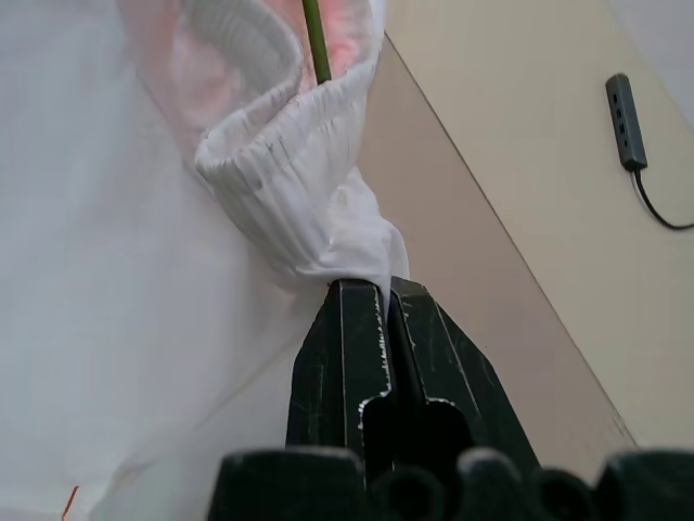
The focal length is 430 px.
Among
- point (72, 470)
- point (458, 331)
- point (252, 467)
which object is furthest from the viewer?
point (72, 470)

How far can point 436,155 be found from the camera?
0.337 meters

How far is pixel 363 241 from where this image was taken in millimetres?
80

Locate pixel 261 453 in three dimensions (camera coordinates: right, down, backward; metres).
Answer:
(-0.010, 0.023, -0.051)

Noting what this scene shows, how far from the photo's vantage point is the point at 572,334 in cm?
34.3

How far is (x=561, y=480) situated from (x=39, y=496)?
0.200 metres

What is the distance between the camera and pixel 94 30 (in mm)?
232

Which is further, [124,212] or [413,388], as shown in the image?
[124,212]

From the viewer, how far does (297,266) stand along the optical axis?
0.079 meters

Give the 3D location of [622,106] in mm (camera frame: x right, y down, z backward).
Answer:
(299, -162, -452)

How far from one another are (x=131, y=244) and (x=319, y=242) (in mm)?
164

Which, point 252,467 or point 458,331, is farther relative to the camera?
point 458,331

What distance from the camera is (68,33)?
0.741ft

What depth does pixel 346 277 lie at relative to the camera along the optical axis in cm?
7.6

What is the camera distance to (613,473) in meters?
0.048

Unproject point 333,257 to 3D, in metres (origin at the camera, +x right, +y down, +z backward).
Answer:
(-0.001, 0.000, -0.078)

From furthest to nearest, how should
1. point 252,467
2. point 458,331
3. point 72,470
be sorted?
point 72,470, point 458,331, point 252,467

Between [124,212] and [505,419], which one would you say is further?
[124,212]

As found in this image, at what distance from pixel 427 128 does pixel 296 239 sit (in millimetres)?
295

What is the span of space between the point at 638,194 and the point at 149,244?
475mm

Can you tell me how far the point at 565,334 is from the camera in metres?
0.339
